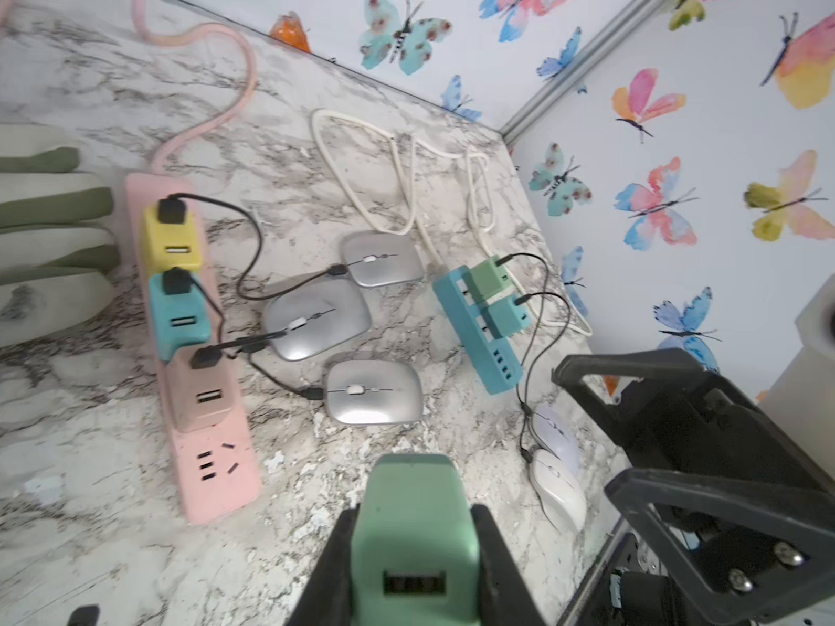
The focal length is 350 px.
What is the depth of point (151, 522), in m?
0.218
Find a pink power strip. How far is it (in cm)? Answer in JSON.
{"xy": [212, 451], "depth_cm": 22.7}
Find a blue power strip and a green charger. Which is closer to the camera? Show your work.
Blue power strip: pixel (492, 355), depth ~ 44.3 cm
Green charger: pixel (415, 543), depth ~ 6.8 cm
Compare the depths: 6.8 < 44.3
Closer to the camera: green charger
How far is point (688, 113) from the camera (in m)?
0.607
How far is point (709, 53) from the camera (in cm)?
58.0
